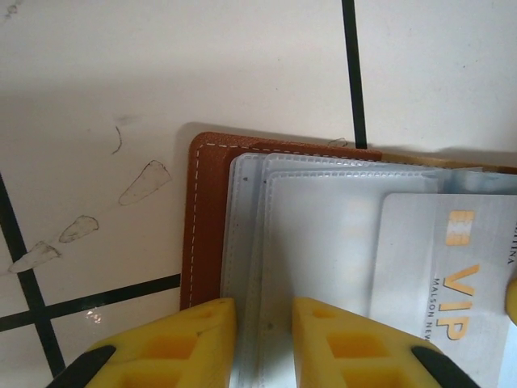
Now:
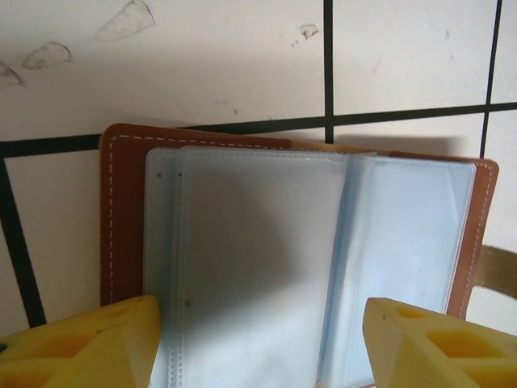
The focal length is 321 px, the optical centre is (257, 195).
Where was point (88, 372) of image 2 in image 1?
on the gripper
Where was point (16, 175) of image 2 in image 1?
[61, 331]
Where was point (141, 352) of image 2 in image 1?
on the gripper
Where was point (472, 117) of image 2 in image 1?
out of view
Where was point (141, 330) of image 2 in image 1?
on the gripper
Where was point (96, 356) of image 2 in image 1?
on the gripper
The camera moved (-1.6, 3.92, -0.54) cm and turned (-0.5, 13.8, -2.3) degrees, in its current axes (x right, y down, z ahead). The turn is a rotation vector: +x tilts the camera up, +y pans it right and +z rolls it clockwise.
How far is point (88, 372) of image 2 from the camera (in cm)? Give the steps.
Same point in image 1: it moves with the camera, so can't triangulate
Depth by eye ≈ 5.8 cm
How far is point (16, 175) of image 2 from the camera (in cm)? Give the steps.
Same point in image 1: (61, 331)
Lens distortion: small
Corrected for the turn = (61, 331) rotated by (0.5, -13.8, 2.3) degrees = (-72, 345)
Parallax in y = 345 - 175 = 170 px
Pixels from centre = 345 - 195 = 150 px
Depth = (focal length * move down - pixels from centre * move ahead) / parallax = (321 * 3.92 - 150 * (-0.54)) / 170 = (1258.32 - (-81)) / 170 = 1339.32 / 170 = 7.9 cm
